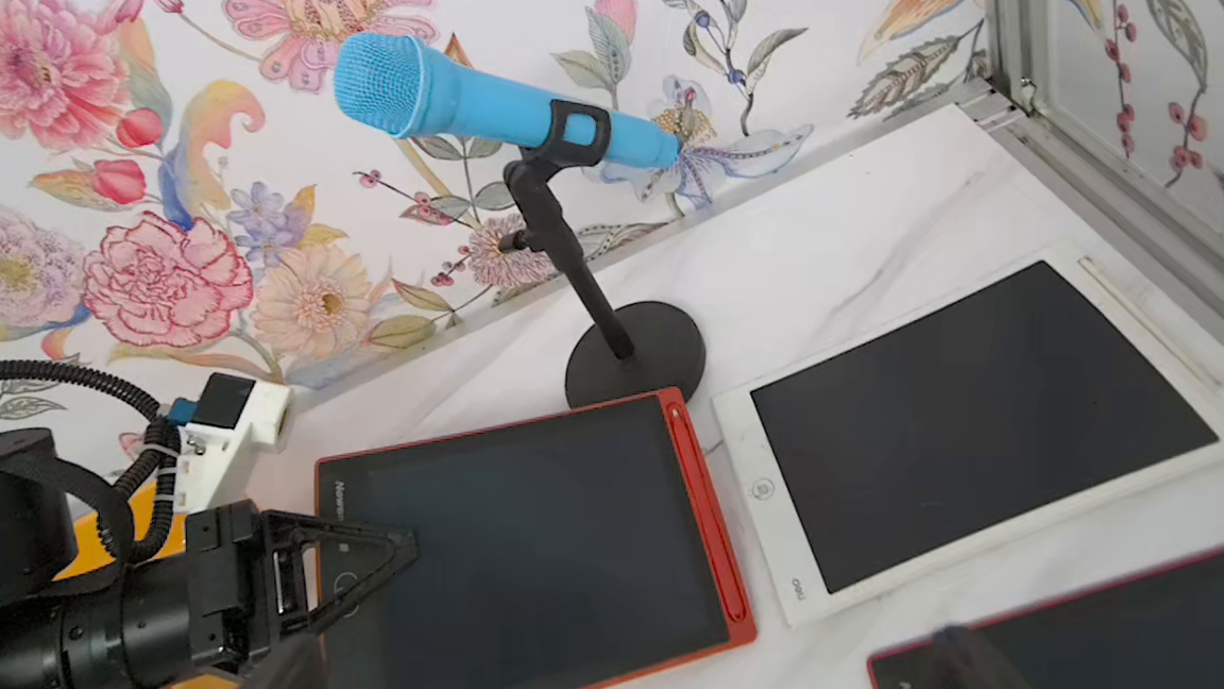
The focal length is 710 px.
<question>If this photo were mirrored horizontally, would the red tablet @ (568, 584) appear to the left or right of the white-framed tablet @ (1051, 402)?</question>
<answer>Right.</answer>
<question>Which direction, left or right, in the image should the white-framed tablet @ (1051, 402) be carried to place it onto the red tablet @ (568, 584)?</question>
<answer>Left.</answer>
